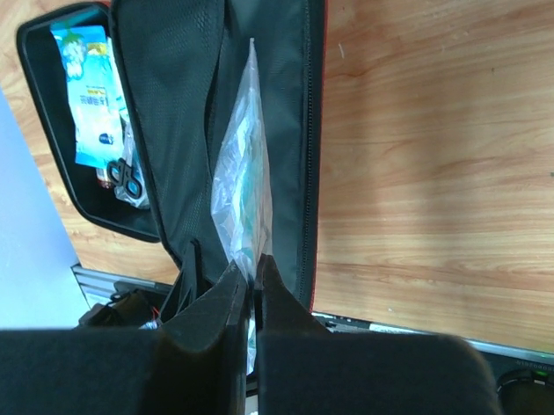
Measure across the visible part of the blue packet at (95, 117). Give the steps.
Real size ≈ 17.3 cm
Edges: (78, 27), (105, 168)
Apparent size = √((105 - 78)² + (168 - 27)²) = 144 px
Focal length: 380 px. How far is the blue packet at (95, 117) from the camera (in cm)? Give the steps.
Distance = focal length · real size / apparent size = 380 · 17.3 / 144 = 45.7 cm
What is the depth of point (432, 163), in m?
0.30
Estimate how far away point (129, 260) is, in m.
0.70
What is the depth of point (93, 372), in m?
0.03
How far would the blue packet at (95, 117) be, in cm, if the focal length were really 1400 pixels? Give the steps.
Distance = focal length · real size / apparent size = 1400 · 17.3 / 144 = 168.2 cm
